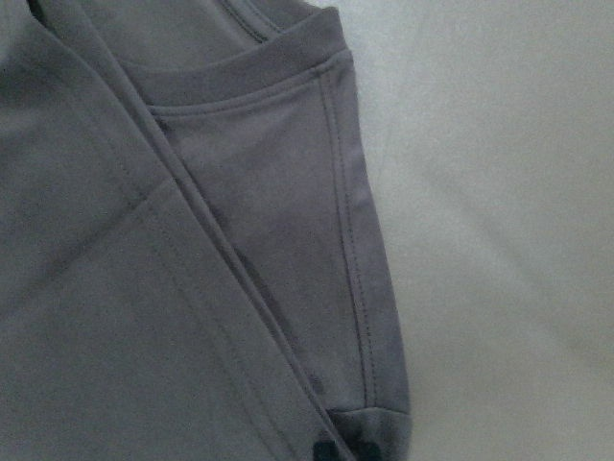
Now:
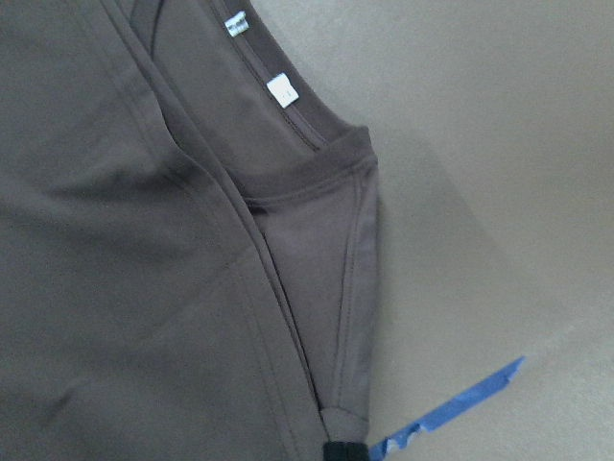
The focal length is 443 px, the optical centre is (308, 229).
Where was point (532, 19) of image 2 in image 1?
out of view
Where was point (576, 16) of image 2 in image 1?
out of view
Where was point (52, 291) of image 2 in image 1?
out of view
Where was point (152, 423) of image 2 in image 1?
out of view
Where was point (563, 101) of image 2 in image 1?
out of view
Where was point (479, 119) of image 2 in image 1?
out of view
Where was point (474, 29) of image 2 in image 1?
out of view
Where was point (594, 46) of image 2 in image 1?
out of view
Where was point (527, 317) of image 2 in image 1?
out of view
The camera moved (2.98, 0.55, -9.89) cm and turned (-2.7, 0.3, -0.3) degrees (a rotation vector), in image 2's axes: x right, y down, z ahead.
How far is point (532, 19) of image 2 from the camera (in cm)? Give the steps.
In image 1: out of view, so can't triangulate
Depth by eye ≈ 26.2 cm
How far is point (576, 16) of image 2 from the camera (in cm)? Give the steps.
In image 1: out of view, so can't triangulate
Depth by eye ≈ 25.9 cm
